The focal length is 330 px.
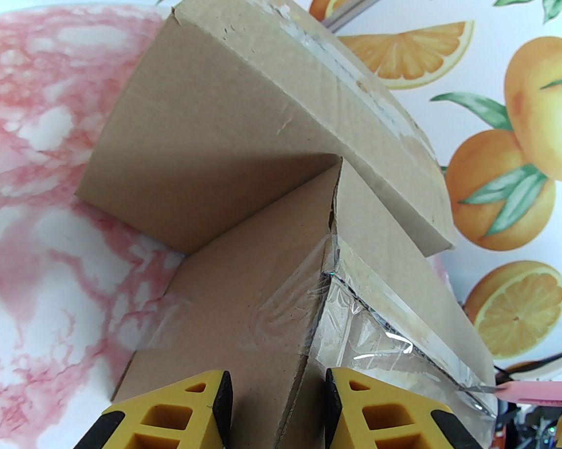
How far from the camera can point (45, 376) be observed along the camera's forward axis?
149mm

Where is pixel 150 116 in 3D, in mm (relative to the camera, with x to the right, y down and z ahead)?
(-63, -52, 143)

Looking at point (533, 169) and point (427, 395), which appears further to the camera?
point (533, 169)

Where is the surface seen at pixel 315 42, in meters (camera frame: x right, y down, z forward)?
(0.021, -0.107, 0.172)

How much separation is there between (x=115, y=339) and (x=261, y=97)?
0.596 ft

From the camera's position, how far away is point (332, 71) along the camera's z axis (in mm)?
170

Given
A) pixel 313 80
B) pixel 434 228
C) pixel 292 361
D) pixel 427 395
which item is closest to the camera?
pixel 292 361

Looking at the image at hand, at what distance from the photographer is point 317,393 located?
88 millimetres

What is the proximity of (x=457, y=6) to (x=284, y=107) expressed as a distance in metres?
0.65

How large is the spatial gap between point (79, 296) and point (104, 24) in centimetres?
29.0

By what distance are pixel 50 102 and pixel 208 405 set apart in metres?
0.27

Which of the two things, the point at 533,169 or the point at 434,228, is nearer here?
the point at 434,228

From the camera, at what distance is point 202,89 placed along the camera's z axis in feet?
0.42

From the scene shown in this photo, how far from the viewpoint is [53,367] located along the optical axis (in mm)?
156

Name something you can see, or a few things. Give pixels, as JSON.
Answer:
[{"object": "pink cutter", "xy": [532, 393]}]

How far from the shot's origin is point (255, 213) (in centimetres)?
20.1

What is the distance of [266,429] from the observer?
79mm

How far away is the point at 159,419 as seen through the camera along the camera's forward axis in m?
0.07
